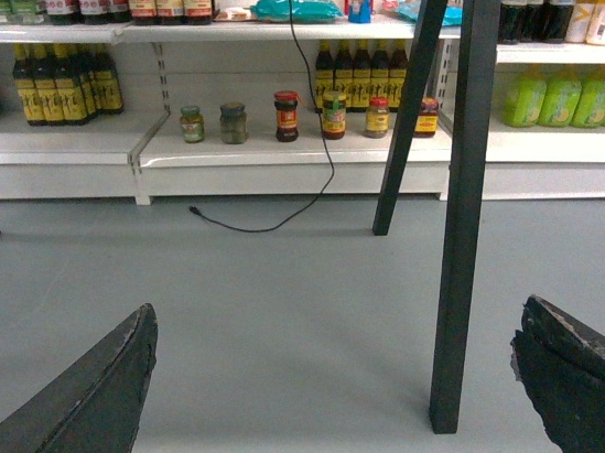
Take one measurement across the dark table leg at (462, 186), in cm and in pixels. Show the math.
True size ≈ 4.4 cm
Edge pixels: (450, 185), (482, 188)
Size in the image = √((482 − 450)² + (188 − 185)²) = 32 px
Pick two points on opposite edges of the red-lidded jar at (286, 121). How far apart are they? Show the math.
True size ≈ 14.4 cm
Edge pixels: (286, 90), (286, 141)
Size in the image = 141 − 90 = 51 px
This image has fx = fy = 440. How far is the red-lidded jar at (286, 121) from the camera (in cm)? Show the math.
Depth = focal length × true size / size in the image = 440 × 14.4 / 51 = 124.2 cm
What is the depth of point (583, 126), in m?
1.42
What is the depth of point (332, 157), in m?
1.25
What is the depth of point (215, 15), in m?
1.23
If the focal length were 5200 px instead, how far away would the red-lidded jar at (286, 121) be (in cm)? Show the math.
Depth = focal length × true size / size in the image = 5200 × 14.4 / 51 = 1468.2 cm
